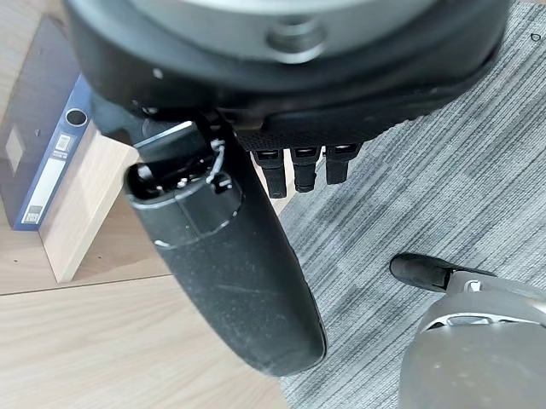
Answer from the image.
From the look of it, the spot at pixel [394, 206] is 59.5 cm from the camera.
The spot at pixel [336, 392] appears at a camera distance of 63.7 cm.
Between the spot at pixel [52, 25] and the spot at pixel [313, 158], the distance is 59.1 cm.
The 3D distance between the spot at pixel [394, 206] and the spot at pixel [483, 87] comes to 28.9 cm.
The range from the camera to the spot at pixel [532, 37] is 48.7 cm.
